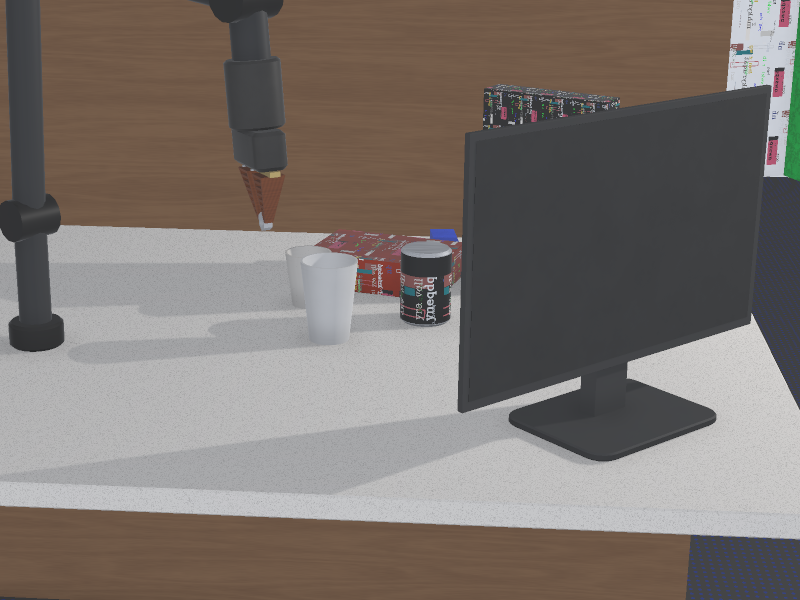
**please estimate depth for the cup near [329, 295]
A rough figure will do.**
It's 2.1 meters away.

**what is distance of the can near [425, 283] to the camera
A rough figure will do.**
2.2 meters, roughly.

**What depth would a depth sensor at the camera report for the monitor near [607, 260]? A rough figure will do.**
Around 1.8 meters.

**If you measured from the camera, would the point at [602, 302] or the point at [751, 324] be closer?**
Should be the point at [602, 302].

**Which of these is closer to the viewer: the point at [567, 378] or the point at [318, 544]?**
Should be the point at [567, 378].

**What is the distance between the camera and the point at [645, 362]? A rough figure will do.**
Somewhere near 2.1 meters.

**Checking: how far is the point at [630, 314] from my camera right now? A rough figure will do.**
About 1.8 meters.

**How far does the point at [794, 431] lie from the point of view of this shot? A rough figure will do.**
Around 1.8 meters.

